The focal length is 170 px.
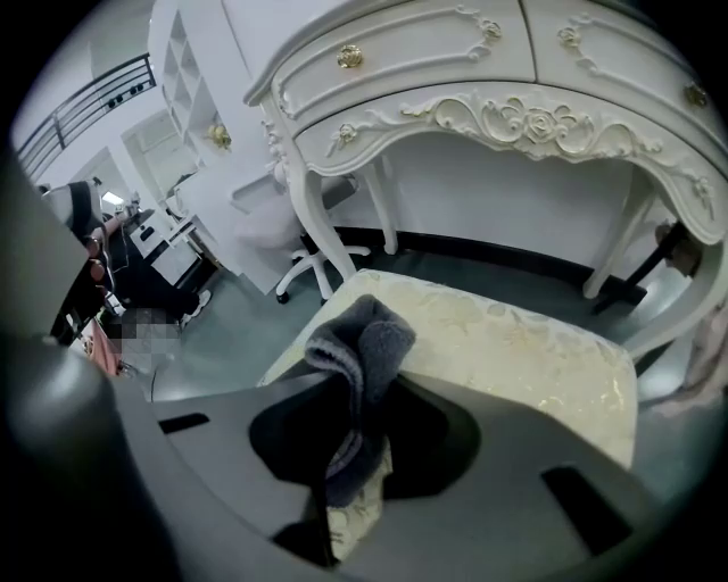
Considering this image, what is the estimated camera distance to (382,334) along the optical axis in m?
0.089

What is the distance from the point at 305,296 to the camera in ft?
2.847

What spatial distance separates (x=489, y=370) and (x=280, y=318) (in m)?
0.918

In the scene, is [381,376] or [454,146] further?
[454,146]

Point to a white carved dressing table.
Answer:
[478, 102]

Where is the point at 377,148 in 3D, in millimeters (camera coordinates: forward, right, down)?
(212, 13, -205)

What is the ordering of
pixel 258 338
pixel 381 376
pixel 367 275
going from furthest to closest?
pixel 258 338 → pixel 367 275 → pixel 381 376

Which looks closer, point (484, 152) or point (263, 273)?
point (484, 152)

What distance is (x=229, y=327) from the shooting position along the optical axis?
0.920 metres

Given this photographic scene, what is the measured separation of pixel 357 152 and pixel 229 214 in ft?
2.701

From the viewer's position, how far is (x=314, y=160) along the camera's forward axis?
0.900ft

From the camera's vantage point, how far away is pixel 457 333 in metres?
0.123

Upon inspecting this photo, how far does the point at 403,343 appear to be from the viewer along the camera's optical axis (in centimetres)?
8.8

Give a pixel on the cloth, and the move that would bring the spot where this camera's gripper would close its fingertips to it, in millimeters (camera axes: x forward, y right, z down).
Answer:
(358, 347), offset (-16, 2, -20)

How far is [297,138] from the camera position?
0.843 ft

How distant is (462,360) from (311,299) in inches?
31.99

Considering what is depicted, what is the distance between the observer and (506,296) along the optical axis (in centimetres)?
56.8

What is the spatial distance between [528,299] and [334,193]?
0.856 m

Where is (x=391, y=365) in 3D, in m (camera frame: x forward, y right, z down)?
(0.084, 0.012, 0.041)
